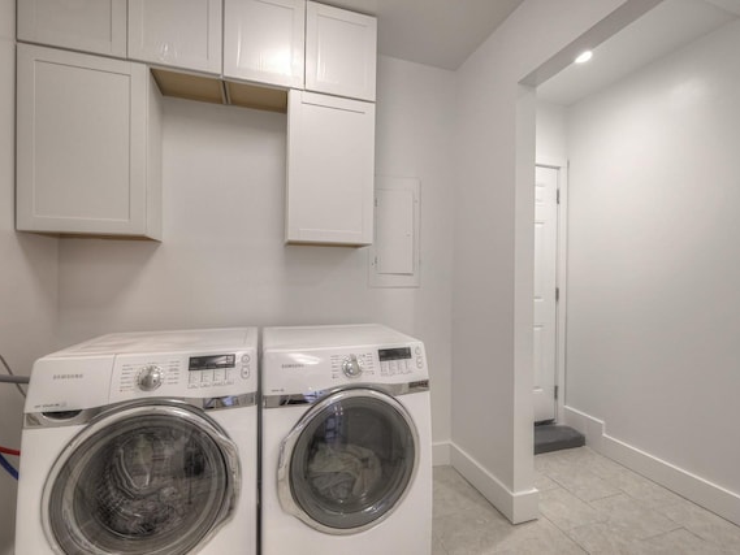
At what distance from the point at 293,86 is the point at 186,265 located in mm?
1085

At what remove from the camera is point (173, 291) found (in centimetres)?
186

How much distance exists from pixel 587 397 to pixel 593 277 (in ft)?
3.04

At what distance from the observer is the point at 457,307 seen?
230 centimetres

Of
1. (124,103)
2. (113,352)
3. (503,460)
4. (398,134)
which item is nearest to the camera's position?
(113,352)

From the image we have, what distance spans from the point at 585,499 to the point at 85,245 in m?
2.99

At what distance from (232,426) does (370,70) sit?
1.79 m

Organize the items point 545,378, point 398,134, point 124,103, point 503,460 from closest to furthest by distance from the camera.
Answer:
point 124,103, point 503,460, point 398,134, point 545,378

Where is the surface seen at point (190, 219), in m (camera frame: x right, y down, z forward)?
(-0.96, -0.32, 1.88)

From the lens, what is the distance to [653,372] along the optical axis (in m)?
2.13

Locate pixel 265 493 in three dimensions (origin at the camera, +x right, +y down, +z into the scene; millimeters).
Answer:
(-354, 740, 1184)

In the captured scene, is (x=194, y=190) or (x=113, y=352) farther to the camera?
(x=194, y=190)

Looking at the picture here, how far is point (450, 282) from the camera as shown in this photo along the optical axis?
2359 mm

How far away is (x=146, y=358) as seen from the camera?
1.15 meters

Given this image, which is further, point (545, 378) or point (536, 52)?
point (545, 378)

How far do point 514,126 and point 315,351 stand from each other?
59.9 inches

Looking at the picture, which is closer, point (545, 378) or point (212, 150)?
point (212, 150)

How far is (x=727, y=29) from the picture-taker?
1.77 meters

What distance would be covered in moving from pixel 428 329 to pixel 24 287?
2.04m

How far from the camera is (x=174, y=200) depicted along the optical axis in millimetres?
1858

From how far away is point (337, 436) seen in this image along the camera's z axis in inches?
51.0

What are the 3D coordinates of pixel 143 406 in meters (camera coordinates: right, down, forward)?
(-0.71, 0.41, 1.10)

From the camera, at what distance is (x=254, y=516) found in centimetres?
118
